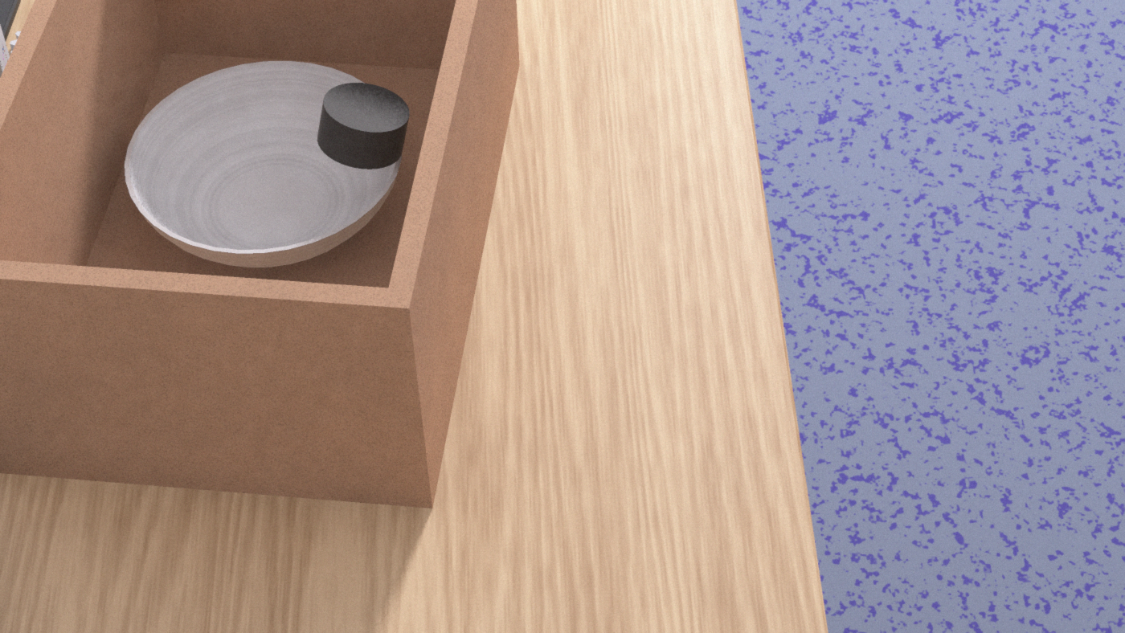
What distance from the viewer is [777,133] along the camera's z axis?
2363 millimetres

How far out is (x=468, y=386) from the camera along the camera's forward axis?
47.83 inches

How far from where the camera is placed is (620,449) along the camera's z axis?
3.874 feet

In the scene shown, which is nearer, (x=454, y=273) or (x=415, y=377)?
(x=415, y=377)

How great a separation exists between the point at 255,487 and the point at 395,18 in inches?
14.56

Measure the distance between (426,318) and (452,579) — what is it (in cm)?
14.9

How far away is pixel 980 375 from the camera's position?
2114 mm

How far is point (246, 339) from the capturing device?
1062 mm

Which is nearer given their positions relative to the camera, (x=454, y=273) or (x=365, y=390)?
(x=365, y=390)

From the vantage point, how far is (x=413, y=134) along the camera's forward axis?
135.8 centimetres

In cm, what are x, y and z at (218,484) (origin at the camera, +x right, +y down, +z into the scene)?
(-19.7, 9.6, 116.3)

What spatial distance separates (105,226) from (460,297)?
0.848 ft

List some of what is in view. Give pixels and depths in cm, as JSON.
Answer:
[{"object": "cylinder", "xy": [362, 125], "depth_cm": 123.6}]

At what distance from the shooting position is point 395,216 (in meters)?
1.307

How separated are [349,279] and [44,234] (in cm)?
18.7

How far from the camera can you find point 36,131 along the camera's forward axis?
118.0 centimetres

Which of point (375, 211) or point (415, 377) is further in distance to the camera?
point (375, 211)

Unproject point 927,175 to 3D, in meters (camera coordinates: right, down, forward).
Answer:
(0.414, -0.160, 2.311)
